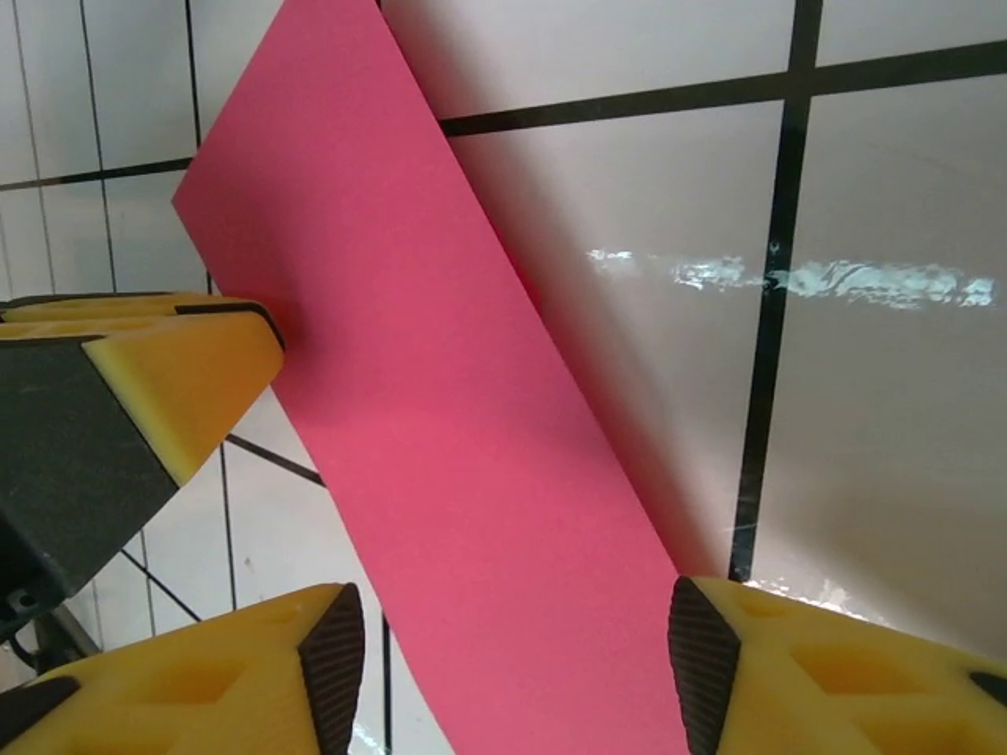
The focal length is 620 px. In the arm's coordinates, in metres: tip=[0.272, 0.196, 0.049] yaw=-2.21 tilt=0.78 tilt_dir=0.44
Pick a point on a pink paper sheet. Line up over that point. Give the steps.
Pink paper sheet: pixel (520, 567)
Going straight down, the gripper lands at: (635, 542)
Gap right in the picture ≈ -0.029 m
Gap up in the picture ≈ -0.013 m
Picture right, in the arm's axes = (cos(yaw), sin(yaw)) = (cos(-2.21), sin(-2.21)) = (-0.597, -0.803)
Picture up, in the arm's axes = (-sin(yaw), cos(yaw)) = (0.803, -0.597)
Move = gap right * picture right + gap up * picture up = -0.029 * (-0.597, -0.803) + (-0.013) * (0.803, -0.597) = (0.007, 0.031) m
Target = tip + move = (0.272, 0.196) + (0.007, 0.031) = (0.279, 0.227) m
Length of the move = sqrt(0.007^2 + 0.031^2) = 0.032 m
Lined up before moving (within 0.02 m)? 0.032 >= 0.02, so no
